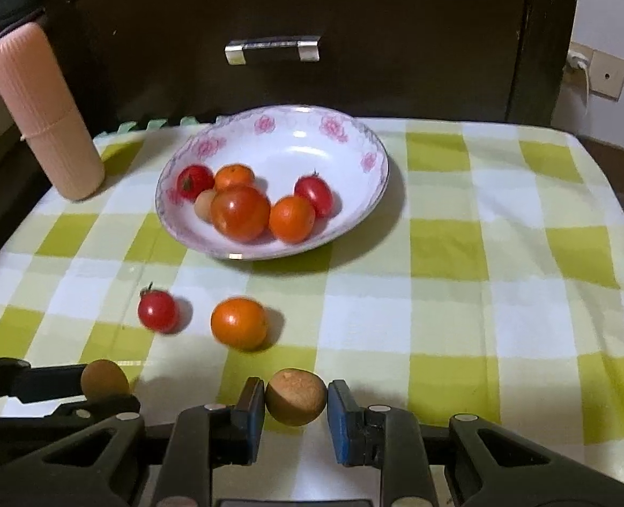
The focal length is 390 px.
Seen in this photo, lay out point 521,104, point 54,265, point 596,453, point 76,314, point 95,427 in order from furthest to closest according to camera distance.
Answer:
point 521,104 > point 54,265 > point 76,314 > point 596,453 > point 95,427

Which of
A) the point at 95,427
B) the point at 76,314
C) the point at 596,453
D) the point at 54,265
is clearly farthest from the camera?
the point at 54,265

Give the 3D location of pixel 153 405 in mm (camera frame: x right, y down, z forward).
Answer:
(-99, 94, 223)

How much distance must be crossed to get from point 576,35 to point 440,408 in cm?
75.8

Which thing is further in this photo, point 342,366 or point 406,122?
point 406,122

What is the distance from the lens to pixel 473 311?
9.64 inches

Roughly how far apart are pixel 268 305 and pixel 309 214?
68mm

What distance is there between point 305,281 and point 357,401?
0.092 meters

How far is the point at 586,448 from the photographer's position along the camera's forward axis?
0.172 metres

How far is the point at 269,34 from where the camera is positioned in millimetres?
345

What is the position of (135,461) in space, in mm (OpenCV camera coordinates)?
(-38, 45, 72)

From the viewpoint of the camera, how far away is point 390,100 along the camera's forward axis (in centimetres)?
37.5

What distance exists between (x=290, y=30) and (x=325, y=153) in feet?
0.420

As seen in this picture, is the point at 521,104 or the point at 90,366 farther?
the point at 521,104

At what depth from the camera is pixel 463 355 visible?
22.6 centimetres

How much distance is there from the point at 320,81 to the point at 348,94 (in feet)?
0.099

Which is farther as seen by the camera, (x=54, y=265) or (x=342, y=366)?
(x=54, y=265)

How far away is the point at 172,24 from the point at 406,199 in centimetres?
29.3

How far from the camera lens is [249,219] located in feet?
0.882

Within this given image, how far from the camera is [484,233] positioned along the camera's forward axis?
0.933 feet

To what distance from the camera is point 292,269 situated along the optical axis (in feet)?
0.928

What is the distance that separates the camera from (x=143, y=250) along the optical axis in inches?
12.20

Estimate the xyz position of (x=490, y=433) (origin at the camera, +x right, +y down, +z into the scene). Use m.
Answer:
(0.041, 0.040, 0.078)
